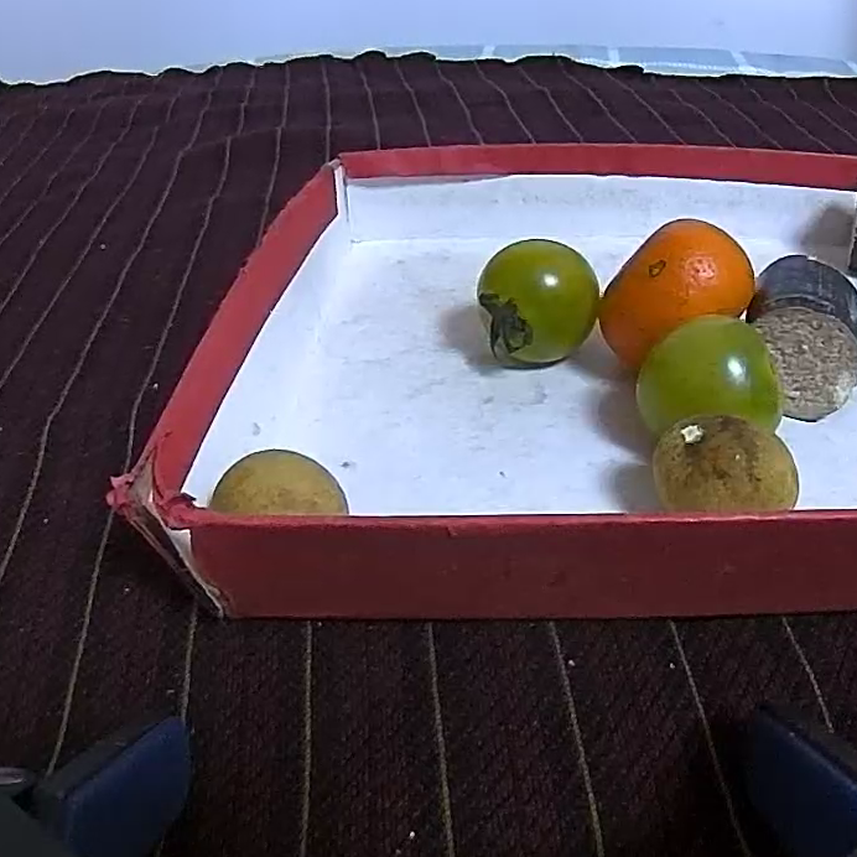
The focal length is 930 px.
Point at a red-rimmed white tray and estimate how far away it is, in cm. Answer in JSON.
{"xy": [494, 486], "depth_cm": 21.5}
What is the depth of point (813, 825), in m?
0.108
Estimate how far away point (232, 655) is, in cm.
17.7
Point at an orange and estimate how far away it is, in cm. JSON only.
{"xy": [687, 268], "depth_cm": 22.3}
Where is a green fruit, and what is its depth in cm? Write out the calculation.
Pixel: (715, 368)
Edge pixels: (638, 379), (774, 372)
Apparent span = √((774 - 638)² + (379 - 372)²) = 136 px
Real span ≈ 3.2 cm
Distance = focal length × real span / apparent span = 930 × 3.2 / 136 = 21.9 cm
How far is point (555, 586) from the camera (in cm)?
17.1
